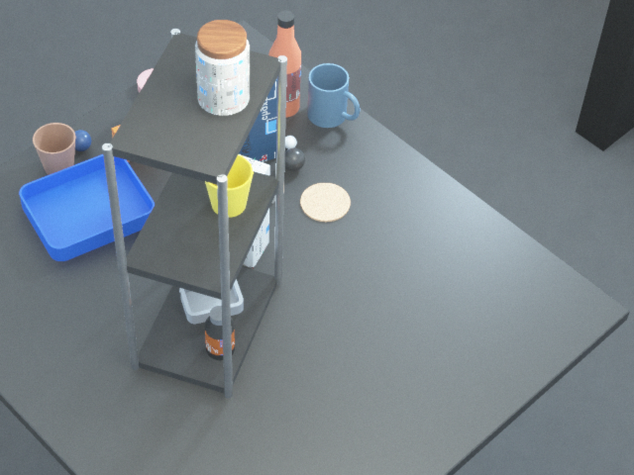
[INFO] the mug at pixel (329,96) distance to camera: 8.2 ft
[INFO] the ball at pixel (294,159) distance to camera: 8.1 ft
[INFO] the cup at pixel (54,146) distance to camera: 8.1 ft
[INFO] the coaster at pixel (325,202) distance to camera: 8.0 ft
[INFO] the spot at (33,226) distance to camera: 7.8 ft
